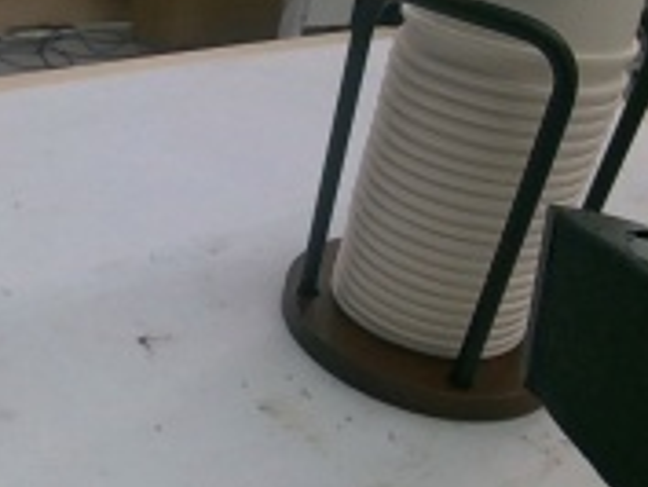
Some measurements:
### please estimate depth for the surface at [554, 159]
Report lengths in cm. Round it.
24 cm

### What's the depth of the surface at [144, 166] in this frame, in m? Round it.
0.40 m

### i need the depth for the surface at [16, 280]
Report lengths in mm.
291 mm

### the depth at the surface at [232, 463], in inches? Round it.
9 in

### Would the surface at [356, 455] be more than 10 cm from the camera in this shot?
yes

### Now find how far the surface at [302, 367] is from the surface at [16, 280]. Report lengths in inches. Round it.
4 in

